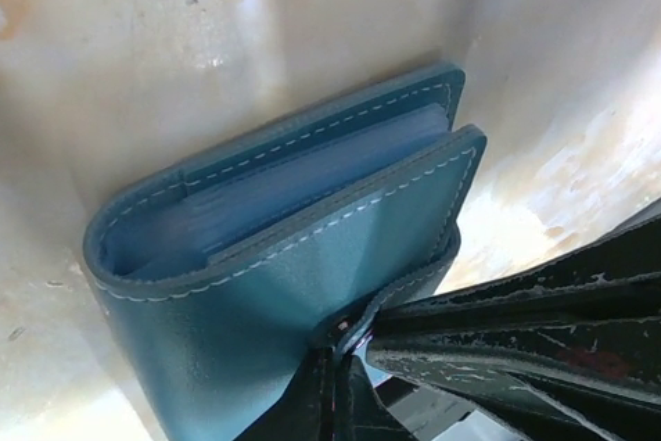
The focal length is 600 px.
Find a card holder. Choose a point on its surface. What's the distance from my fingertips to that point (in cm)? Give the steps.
Where the fingertips would meet: at (331, 369), depth ~ 14.9 cm
Card holder: at (286, 232), depth ~ 9.7 cm
Forward = object depth - fingertip depth = 9.7 - 14.9 = -5.2 cm
Right of the fingertips ~ -0.7 cm
Down from the fingertips ~ -2.9 cm
Straight-line distance = sqrt(forward**2 + right**2 + down**2) = sqrt((-5.2)**2 + (-0.7)**2 + (-2.9)**2) = 6.0 cm
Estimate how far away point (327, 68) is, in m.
0.100
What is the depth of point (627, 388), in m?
0.097
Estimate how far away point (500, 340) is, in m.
0.117
